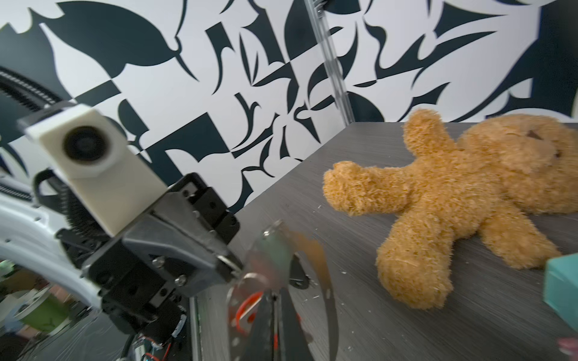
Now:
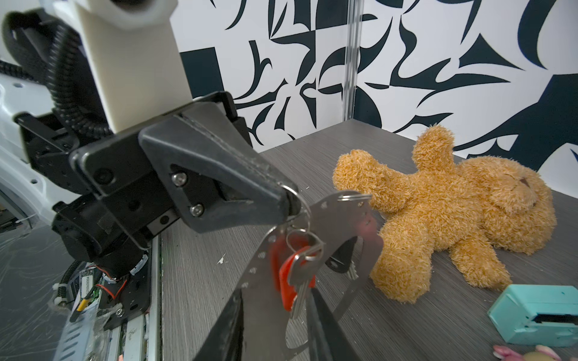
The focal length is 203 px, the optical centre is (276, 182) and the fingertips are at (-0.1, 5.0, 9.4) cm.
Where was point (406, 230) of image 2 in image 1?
[411, 228]
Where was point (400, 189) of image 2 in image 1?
[395, 186]
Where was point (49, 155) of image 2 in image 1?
[82, 256]
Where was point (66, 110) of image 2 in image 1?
[79, 229]
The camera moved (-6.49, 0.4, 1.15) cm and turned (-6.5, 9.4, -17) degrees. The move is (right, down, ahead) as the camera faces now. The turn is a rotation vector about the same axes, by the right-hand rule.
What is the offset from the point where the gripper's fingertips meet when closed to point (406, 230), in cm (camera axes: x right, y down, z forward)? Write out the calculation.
In image 1: (411, 228)
Lens distortion: small
With the camera's turn undone = (411, 228) rotated by (6.5, -9.4, 17) degrees = (351, 231)
Disparity in x = 351 - 406 = -55 px
Pixels from centre = 351 - 276 = 75 px
Depth = (focal length * move right - pixels from centre * move ahead) / disparity = (203 * (-6.49) - 75 * 1.15) / (-55) = (-1317.47 - 86.25) / (-55) = -1403.72 / (-55) = 25.5 cm
Right of the camera: about 16.4 cm
Down from the camera: about 5.7 cm
Offset = (right, down, depth) - fingertips = (16.4, 5.7, 25.5) - (-0.1, 5.0, 9.4) = (16.5, 0.7, 16.1) cm
Between the fingers? no
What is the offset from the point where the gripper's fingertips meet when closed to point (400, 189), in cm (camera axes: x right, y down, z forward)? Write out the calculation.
In image 1: (395, 186)
Lens distortion: small
With the camera's turn undone = (395, 186) rotated by (6.5, -9.4, 17) degrees = (351, 191)
Disparity in x = 351 - 400 = -49 px
Pixels from centre = 351 - 276 = 75 px
Depth = (focal length * move right - pixels from centre * move ahead) / disparity = (203 * (-6.49) - 75 * 1.15) / (-49) = (-1317.47 - 86.25) / (-49) = -1403.72 / (-49) = 28.6 cm
Right of the camera = (x - centre x) * depth / focal length = (400 - 276) * 28.6 / 203 = 17.5 cm
Down from the camera = (y - centre y) * depth / focal length = (189 - 182) * 28.6 / 203 = 1.0 cm
Offset = (right, down, depth) - fingertips = (17.5, 1.0, 28.6) - (-0.1, 5.0, 9.4) = (17.6, -4.0, 19.2) cm
Between the fingers? no
